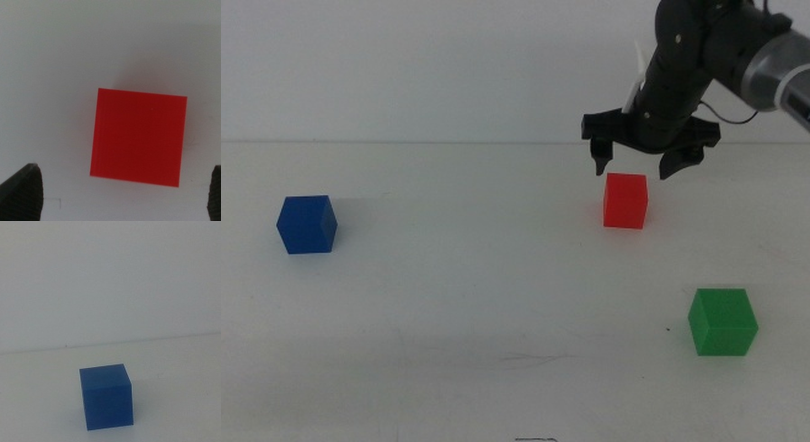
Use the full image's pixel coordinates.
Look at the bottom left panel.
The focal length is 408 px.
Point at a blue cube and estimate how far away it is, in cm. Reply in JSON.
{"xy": [106, 397], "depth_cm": 41.9}
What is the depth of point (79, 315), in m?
0.621
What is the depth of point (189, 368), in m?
0.548
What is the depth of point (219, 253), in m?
0.588
